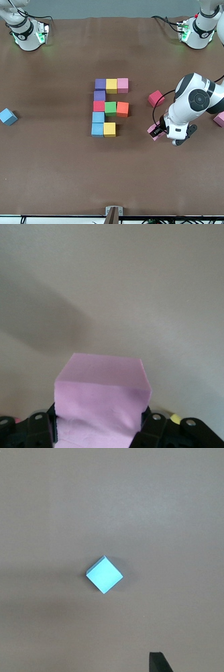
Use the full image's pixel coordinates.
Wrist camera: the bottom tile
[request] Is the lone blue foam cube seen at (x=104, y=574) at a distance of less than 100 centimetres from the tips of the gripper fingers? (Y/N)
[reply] Y
